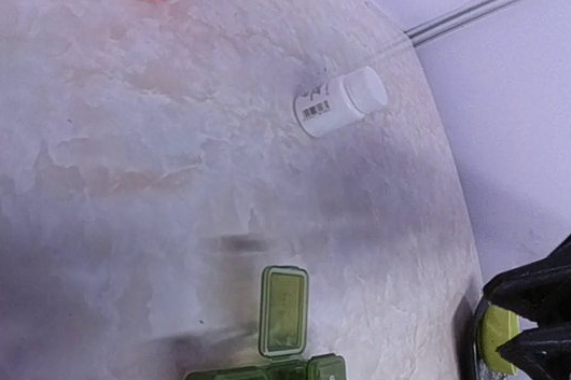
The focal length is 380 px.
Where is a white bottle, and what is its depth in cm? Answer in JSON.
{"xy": [352, 96], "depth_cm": 22.7}
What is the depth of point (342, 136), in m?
0.299
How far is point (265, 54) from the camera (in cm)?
24.9
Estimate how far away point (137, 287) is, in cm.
14.3
